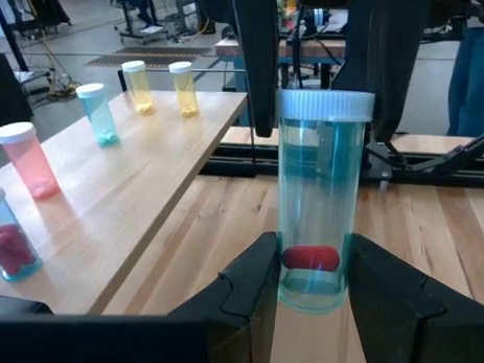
Depth-wise, which is further back, the white cap seen at (303, 105) or the yellow medicine bottle seen at (132, 67)?
yellow medicine bottle
